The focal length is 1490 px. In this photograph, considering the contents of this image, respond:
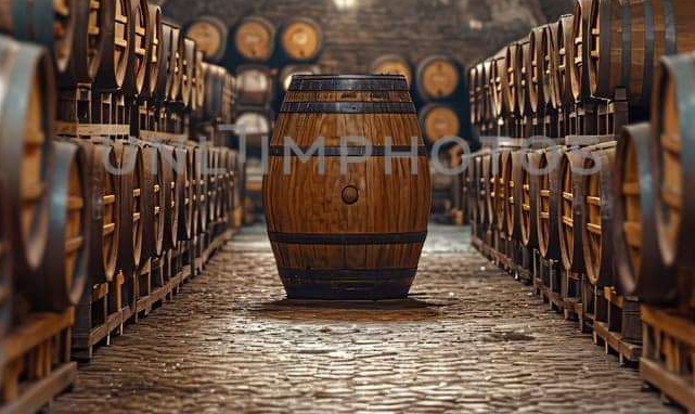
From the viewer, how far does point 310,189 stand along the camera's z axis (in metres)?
8.03

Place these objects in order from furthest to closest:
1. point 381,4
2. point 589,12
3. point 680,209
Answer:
point 381,4, point 589,12, point 680,209

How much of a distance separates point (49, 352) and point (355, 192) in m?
3.14

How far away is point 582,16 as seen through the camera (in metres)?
7.11

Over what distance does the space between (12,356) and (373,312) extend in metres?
3.61

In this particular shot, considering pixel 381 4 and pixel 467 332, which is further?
pixel 381 4

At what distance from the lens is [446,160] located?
19.9m

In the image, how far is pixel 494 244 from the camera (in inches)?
449

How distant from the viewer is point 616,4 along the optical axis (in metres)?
6.79

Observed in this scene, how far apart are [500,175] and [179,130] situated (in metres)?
2.49

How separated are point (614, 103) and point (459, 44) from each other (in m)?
14.7

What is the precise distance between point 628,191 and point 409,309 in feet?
9.94

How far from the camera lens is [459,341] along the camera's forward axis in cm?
683

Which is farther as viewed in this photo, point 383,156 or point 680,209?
point 383,156

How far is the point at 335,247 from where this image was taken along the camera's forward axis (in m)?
8.19

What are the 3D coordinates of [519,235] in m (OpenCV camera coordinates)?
(1.07, 0.18, 9.27)

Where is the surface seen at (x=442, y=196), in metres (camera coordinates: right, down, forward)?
(1.28, -0.14, 19.96)

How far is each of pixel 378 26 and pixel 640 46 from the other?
49.3ft

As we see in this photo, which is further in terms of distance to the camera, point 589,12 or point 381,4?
point 381,4

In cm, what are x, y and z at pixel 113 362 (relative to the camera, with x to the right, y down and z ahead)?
(-96, 64, 617)

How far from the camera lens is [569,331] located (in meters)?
7.26

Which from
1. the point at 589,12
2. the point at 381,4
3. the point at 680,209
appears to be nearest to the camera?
the point at 680,209

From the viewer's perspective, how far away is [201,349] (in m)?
6.57
